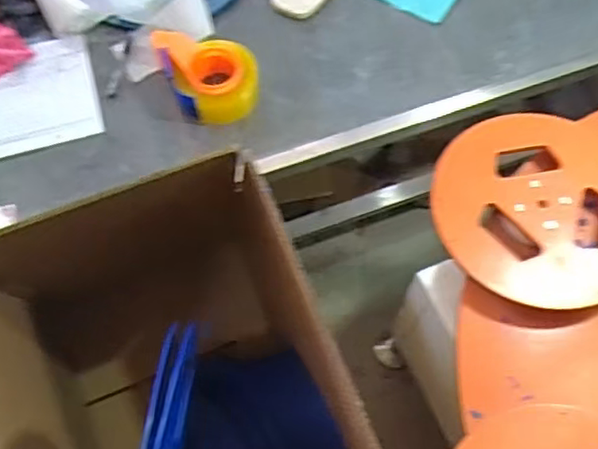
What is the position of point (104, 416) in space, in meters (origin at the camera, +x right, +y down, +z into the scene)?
(-0.358, 0.354, 1.149)

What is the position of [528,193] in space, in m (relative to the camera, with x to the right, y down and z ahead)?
(0.297, -0.040, 0.807)

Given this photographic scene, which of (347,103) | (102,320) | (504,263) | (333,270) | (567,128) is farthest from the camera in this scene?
(333,270)

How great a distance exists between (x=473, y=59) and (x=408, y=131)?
0.173 m

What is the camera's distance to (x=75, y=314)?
106.5 cm

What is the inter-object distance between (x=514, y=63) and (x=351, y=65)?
27.7 cm

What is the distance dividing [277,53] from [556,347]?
1.938 ft

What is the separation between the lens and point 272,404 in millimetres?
911

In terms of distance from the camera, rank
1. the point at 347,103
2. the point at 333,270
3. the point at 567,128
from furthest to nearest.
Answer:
the point at 333,270 → the point at 347,103 → the point at 567,128

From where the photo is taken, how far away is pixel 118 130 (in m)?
0.977

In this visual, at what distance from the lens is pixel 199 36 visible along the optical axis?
1.018 meters

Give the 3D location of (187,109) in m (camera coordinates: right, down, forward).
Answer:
(-0.171, -0.176, 0.957)

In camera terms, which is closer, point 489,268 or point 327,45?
point 489,268

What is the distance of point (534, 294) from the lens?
767 mm

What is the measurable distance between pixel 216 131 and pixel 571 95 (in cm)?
92.0

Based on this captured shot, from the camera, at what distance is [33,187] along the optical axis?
937 mm

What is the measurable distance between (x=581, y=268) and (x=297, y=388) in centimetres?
42.5

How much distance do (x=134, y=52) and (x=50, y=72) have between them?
0.464ft

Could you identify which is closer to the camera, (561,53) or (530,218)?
(530,218)

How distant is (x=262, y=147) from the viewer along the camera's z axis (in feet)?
3.197

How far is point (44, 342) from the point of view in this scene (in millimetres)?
1022

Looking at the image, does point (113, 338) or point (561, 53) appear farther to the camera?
point (113, 338)

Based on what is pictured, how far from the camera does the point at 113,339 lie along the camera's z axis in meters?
1.142
